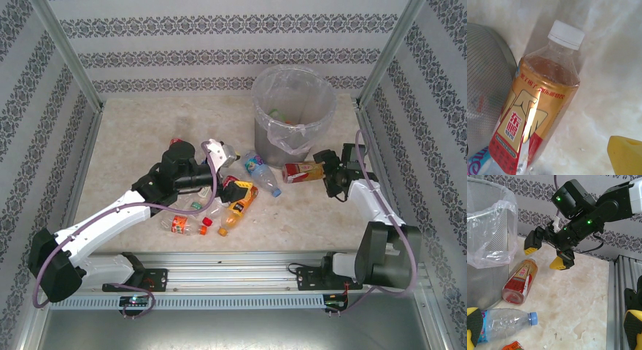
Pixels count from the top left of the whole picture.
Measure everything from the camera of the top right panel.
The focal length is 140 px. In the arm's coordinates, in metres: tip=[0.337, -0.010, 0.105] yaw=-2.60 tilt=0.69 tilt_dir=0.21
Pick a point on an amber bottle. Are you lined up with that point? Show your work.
Amber bottle: pixel (536, 105)
Spot straight below the gripper: (586, 104)
Error right in the image: about -0.024 m
Error up in the image: about 0.012 m
Image right, in the arm's axes = (cos(yaw), sin(yaw)) = (cos(-2.60), sin(-2.60)) = (-0.857, -0.516)
Image up, in the arm's axes = (-sin(yaw), cos(yaw)) = (0.516, -0.857)
Move = error right * image right + error up * image up = -0.024 * (-0.857, -0.516) + 0.012 * (0.516, -0.857) = (0.027, 0.002) m
Goal = tip + move = (0.337, -0.010) + (0.027, 0.002) = (0.364, -0.008) m
Distance to move = sqrt(0.027^2 + 0.002^2) = 0.027 m
Lined up (within 0.02 m)? 0.027 >= 0.02, so no
